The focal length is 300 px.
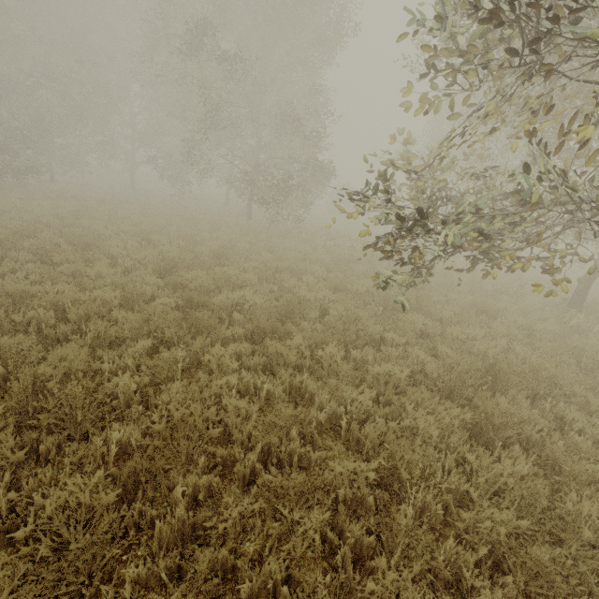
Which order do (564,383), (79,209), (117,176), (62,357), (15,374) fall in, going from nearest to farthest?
(15,374) → (62,357) → (564,383) → (79,209) → (117,176)

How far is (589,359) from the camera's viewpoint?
661 centimetres

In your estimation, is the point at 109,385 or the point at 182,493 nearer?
the point at 182,493

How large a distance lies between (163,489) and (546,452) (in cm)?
460

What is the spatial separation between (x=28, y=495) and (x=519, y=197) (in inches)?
250

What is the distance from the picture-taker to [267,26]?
594 inches

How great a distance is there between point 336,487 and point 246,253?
9774 mm

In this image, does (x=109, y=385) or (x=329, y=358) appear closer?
(x=109, y=385)

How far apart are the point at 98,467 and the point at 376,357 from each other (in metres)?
4.65

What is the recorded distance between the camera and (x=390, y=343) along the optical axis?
6371mm

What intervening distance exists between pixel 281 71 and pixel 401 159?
15562 millimetres

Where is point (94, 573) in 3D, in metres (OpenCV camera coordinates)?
(-1.52, 2.03, 2.22)

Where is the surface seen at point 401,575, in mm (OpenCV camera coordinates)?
(912, 2475, 2689)

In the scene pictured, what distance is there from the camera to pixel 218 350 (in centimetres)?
460

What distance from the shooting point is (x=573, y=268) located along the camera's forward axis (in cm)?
1920

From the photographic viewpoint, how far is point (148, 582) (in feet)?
7.76

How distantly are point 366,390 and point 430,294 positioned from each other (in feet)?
21.1

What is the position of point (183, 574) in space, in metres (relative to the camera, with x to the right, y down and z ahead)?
(-0.95, 2.26, 2.46)

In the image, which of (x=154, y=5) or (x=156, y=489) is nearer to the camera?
(x=156, y=489)

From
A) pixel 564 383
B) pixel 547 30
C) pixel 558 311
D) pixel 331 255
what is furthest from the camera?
pixel 331 255

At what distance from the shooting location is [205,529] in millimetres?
2816

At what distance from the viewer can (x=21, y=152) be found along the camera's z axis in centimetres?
1703

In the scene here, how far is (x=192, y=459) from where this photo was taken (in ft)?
11.1
